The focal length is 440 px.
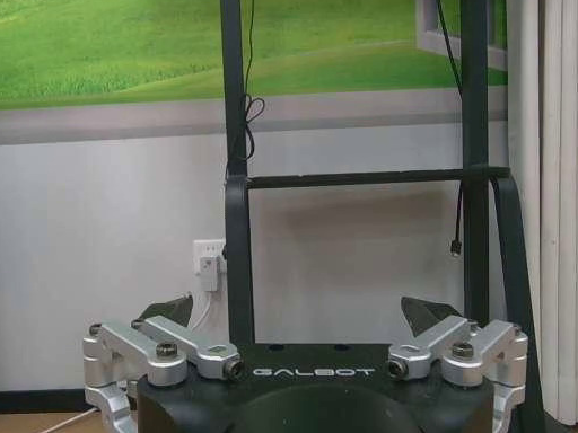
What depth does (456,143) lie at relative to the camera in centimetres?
107.8

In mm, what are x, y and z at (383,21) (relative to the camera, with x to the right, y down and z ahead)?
(223, -463, 1040)

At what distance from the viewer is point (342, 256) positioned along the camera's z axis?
1103 millimetres

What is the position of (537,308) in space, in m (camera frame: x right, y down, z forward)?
(0.538, 0.199, 0.972)

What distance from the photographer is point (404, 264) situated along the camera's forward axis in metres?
1.108

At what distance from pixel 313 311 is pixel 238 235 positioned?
0.394 metres

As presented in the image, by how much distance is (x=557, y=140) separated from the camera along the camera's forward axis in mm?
930

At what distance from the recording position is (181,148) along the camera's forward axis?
1.067 meters

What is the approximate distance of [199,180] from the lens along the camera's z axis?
107.7 cm

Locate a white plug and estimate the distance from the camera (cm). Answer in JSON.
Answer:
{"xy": [212, 265], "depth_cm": 106.5}

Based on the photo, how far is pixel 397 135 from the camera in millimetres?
1073

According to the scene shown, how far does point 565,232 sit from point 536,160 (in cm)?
16.5

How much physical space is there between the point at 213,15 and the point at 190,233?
531 mm

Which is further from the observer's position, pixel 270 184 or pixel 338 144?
pixel 338 144

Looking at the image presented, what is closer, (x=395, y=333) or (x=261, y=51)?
(x=261, y=51)

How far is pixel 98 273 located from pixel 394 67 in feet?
2.913

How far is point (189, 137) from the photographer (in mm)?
1064

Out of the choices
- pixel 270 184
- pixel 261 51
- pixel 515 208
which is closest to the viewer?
pixel 270 184
